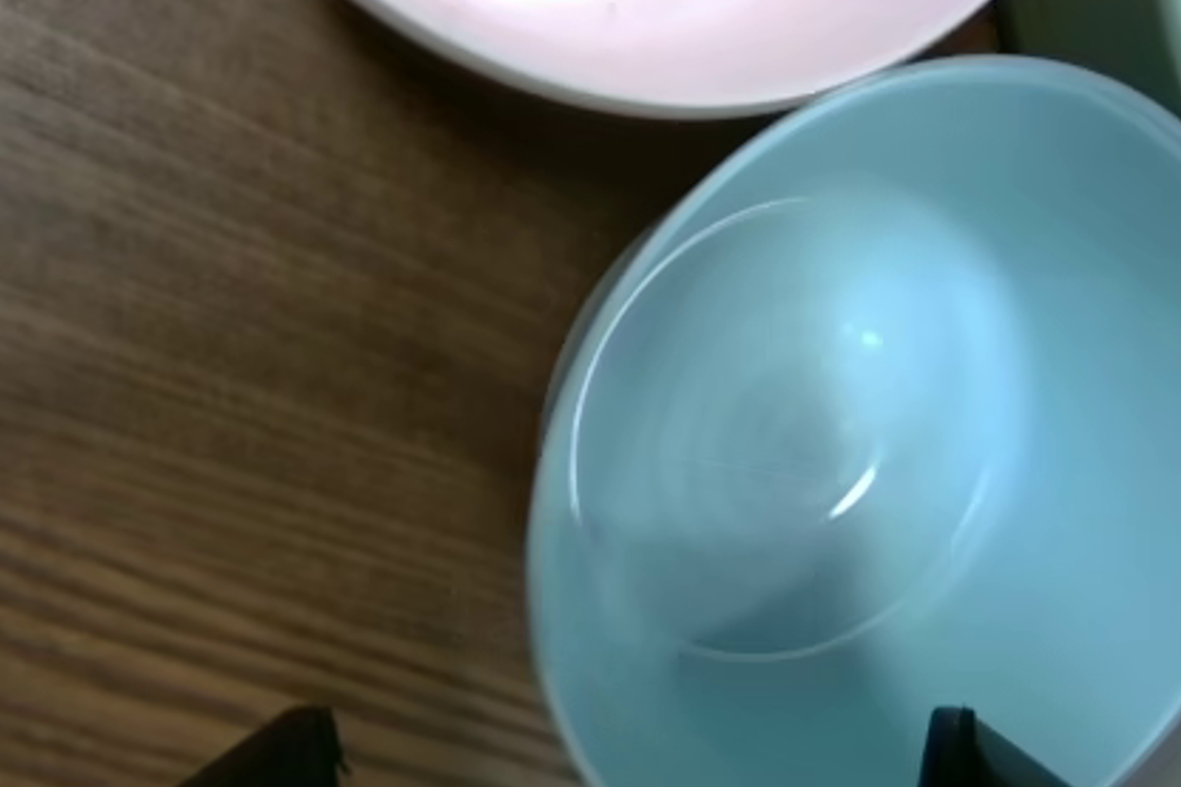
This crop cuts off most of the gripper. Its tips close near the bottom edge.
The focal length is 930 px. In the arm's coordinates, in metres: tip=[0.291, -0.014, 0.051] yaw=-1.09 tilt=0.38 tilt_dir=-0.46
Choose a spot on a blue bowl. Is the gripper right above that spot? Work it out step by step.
Blue bowl: pixel (912, 461)
Spot straight below the gripper: (511, 541)
Error right in the image ≈ 0.075 m
Error up in the image ≈ 0.009 m
Image right, in the arm's axes = (cos(yaw), sin(yaw)) = (cos(-1.09), sin(-1.09)) = (0.462, -0.887)
Image up, in the arm's axes = (-sin(yaw), cos(yaw)) = (0.887, 0.462)
Move = error right × image right + error up × image up = 0.075 × (0.462, -0.887) + 0.009 × (0.887, 0.462) = (0.043, -0.062) m
Target = tip + move = (0.291, -0.014) + (0.043, -0.062) = (0.334, -0.076) m
Length of the move = √(0.043² + (-0.062)²) = 0.075 m
Lined up (within 0.02 m)? 0.075 ≥ 0.02, so no
